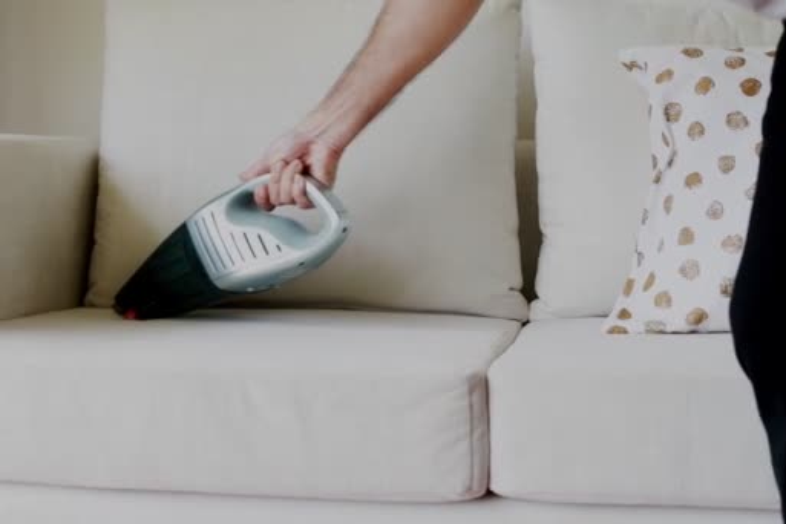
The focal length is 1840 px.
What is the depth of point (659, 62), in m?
3.031
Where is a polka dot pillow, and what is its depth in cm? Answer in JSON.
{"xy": [693, 186], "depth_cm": 294.3}
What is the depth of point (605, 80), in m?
3.167
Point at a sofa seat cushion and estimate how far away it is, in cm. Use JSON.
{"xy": [627, 420], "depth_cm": 250.7}
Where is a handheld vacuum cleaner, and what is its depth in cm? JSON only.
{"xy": [230, 255], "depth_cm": 290.2}
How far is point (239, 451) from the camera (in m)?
2.579
